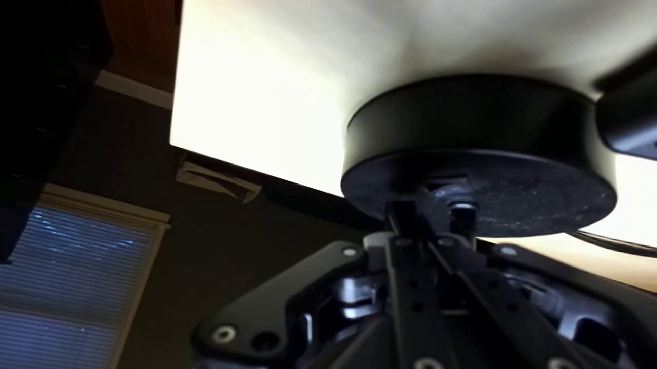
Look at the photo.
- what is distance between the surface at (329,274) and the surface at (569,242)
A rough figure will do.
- 1 foot
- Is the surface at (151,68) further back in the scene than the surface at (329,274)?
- Yes
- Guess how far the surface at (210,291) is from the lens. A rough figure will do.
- 7 feet
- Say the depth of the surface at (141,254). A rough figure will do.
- 7 feet
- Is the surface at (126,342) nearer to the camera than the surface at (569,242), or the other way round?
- The surface at (569,242)
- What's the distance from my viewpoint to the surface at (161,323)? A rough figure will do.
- 7 feet
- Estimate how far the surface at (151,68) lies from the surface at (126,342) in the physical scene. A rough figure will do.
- 5 feet
